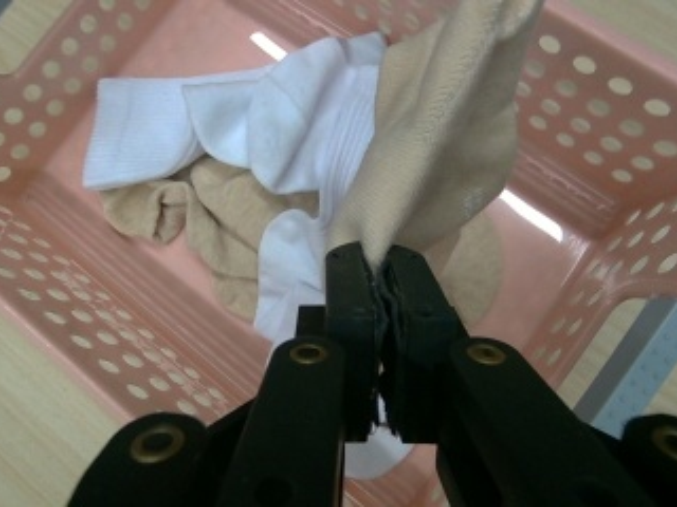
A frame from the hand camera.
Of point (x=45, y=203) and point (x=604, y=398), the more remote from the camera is point (x=45, y=203).
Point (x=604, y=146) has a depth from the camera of 20.1 centimetres.
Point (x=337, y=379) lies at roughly 6.6 centimetres from the camera.
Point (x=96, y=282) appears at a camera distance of 23.3 centimetres.
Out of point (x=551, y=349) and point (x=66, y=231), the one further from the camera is point (x=66, y=231).
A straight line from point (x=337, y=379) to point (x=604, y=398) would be 11.6 centimetres long.
